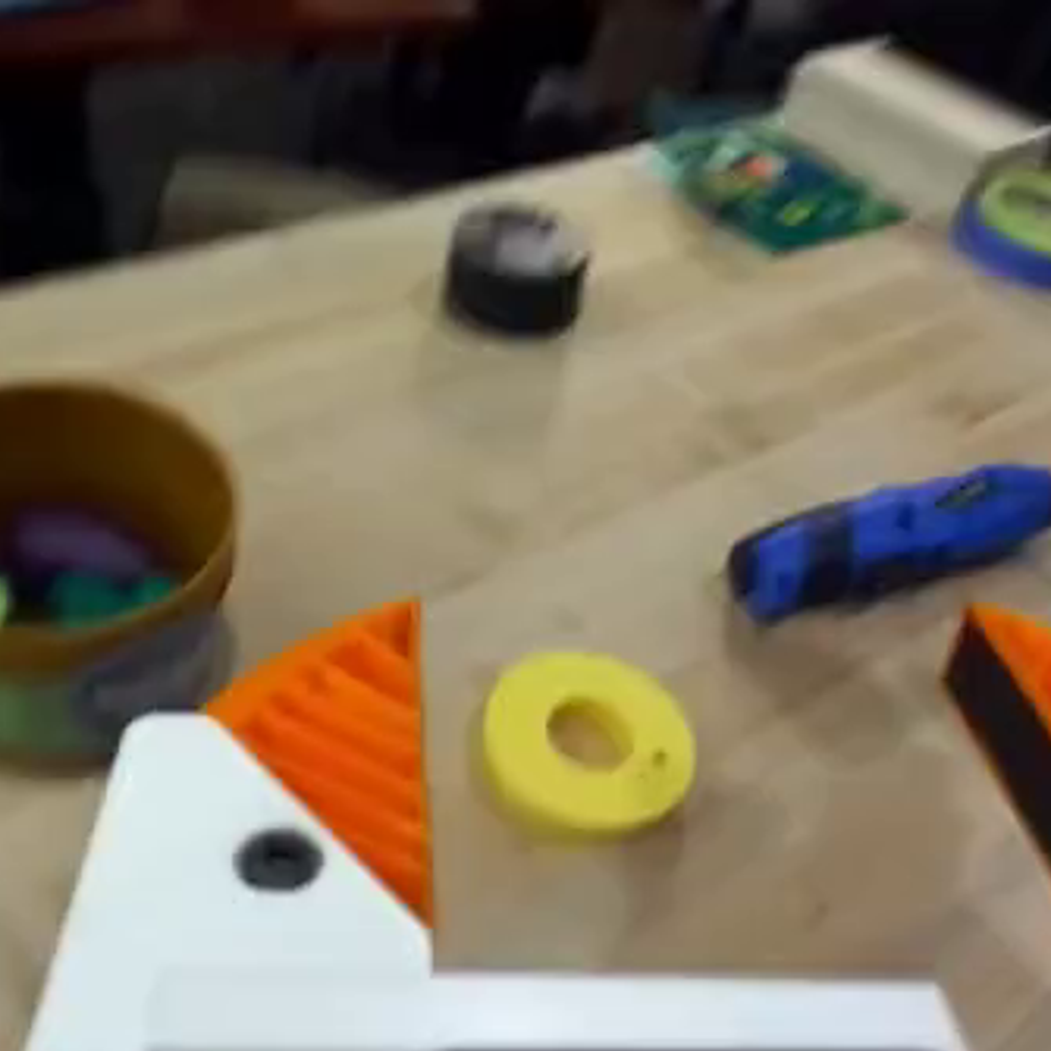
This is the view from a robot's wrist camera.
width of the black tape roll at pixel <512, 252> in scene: 7.8 cm
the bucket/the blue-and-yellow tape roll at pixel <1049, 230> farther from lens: The blue-and-yellow tape roll
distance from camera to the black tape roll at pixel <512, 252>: 68.0 cm
